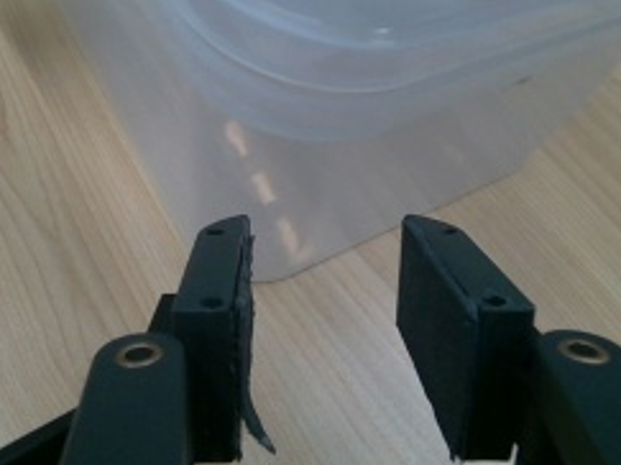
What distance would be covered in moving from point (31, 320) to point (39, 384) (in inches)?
0.85

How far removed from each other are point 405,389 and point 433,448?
2.1 centimetres

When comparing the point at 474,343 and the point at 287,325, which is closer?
the point at 474,343

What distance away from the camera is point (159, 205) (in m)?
0.210

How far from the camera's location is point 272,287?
0.670 feet

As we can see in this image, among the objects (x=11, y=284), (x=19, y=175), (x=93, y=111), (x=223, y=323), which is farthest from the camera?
(x=93, y=111)

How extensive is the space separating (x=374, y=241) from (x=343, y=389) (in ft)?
0.201

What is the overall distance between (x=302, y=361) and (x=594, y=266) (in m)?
0.137

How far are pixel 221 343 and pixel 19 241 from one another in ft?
0.483

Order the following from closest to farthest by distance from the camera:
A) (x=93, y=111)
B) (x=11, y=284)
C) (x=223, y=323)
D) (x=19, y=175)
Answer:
1. (x=223, y=323)
2. (x=11, y=284)
3. (x=19, y=175)
4. (x=93, y=111)

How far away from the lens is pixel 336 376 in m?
0.194

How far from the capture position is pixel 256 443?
0.176 m

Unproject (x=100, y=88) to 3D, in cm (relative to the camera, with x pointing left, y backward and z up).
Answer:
(8.9, -23.0, 6.1)

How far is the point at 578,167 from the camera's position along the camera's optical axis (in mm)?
273

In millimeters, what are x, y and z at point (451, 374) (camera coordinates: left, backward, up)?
(-20, -82, -20)

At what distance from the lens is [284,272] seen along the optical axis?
0.663 ft

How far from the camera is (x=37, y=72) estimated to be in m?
0.226

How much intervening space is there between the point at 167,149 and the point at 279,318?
0.232 feet

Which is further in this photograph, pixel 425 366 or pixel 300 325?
pixel 300 325

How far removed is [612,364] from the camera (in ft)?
0.223

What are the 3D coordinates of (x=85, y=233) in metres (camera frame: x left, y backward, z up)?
(0.081, -0.197, 0.000)

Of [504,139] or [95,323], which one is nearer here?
[95,323]

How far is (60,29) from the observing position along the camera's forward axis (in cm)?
24.1
